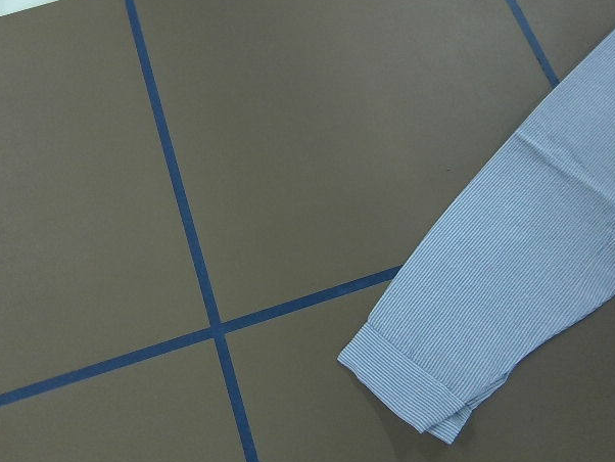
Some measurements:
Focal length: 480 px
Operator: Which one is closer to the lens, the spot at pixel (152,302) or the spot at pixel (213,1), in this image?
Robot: The spot at pixel (152,302).
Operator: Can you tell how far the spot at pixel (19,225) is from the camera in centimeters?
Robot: 45.5 centimetres.
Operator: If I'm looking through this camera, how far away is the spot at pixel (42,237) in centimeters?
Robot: 45.2 centimetres.
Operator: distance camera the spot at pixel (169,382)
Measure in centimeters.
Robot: 41.8 centimetres.
